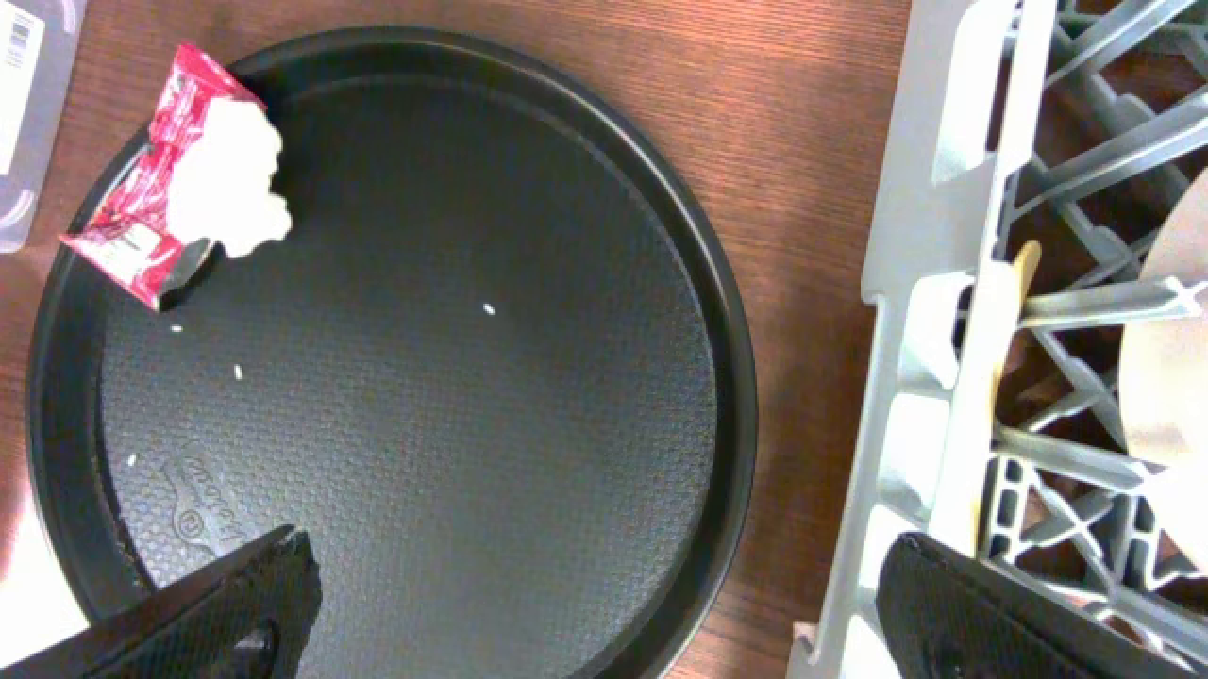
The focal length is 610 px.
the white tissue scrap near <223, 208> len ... 2.7 in
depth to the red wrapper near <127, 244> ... 11.9 in
